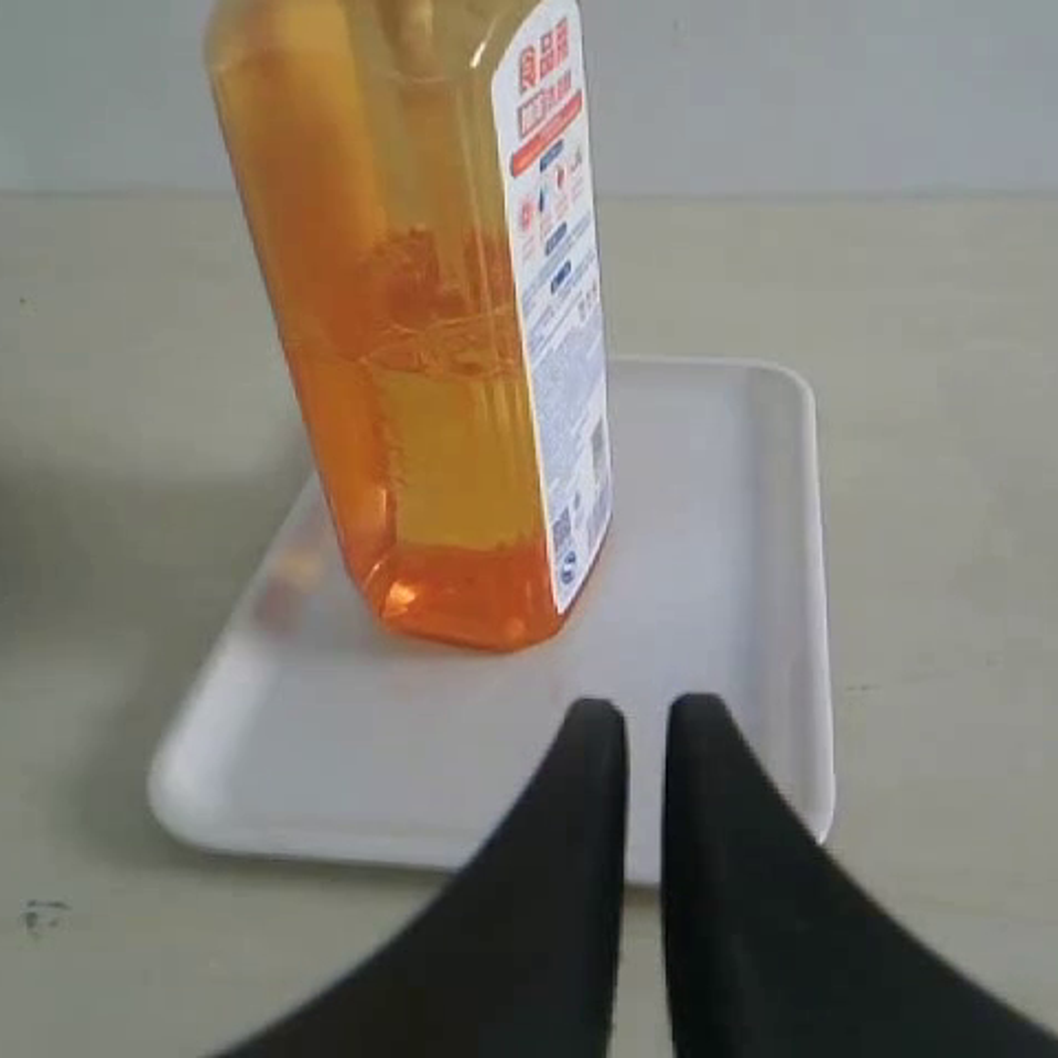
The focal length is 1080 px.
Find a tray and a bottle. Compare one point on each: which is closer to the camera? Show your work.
Tray: at (329, 737), depth ≈ 32.9 cm
Bottle: at (406, 137), depth ≈ 25.5 cm
Compare the depths: 25.5 < 32.9
Answer: bottle
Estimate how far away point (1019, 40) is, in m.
0.59
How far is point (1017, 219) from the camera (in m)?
0.62
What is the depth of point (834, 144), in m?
0.63
